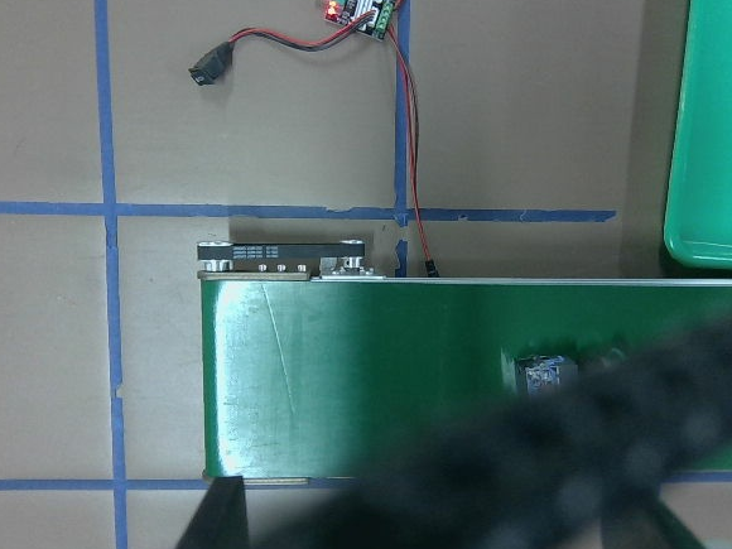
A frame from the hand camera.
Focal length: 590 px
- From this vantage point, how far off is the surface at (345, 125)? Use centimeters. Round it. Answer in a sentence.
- Measured from the camera, the surface at (345, 125) is 48 centimetres away.
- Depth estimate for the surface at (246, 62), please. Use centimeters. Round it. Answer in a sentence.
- The surface at (246, 62) is at a depth of 47 centimetres.
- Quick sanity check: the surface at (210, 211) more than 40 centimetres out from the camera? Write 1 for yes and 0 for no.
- 1
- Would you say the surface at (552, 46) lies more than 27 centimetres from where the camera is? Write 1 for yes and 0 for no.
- 1
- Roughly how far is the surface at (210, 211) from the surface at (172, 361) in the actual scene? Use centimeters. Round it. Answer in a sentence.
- The distance of the surface at (210, 211) from the surface at (172, 361) is about 13 centimetres.
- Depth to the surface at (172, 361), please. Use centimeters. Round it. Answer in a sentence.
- The surface at (172, 361) sits 50 centimetres from the camera.
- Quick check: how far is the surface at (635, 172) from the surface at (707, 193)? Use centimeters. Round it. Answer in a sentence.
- The estimated distance from the surface at (707, 193) to the surface at (635, 172) is 6 centimetres.
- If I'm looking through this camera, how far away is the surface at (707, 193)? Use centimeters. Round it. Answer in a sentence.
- The distance between the camera and the surface at (707, 193) comes out to 50 centimetres.
